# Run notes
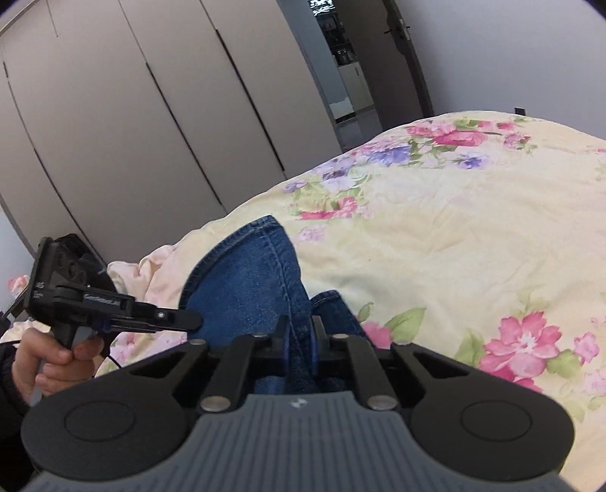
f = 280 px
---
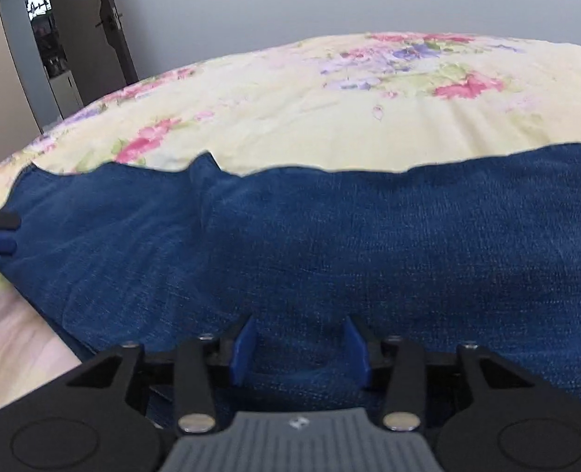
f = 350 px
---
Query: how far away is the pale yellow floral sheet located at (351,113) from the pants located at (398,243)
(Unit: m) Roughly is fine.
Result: roughly 0.2 meters
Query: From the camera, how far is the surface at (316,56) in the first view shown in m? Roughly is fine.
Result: roughly 3.0 meters
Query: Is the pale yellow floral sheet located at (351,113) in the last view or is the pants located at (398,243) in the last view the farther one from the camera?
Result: the pale yellow floral sheet
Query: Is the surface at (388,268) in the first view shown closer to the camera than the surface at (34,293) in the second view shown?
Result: nope
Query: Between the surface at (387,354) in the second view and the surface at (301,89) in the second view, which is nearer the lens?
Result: the surface at (387,354) in the second view
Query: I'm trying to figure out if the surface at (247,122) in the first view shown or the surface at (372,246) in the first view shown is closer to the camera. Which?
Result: the surface at (372,246) in the first view shown
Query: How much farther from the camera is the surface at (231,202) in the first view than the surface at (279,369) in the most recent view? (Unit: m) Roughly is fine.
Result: 1.6 meters
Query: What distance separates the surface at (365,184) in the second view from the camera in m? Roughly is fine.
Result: roughly 0.2 meters
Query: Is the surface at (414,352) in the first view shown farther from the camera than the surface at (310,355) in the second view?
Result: nope
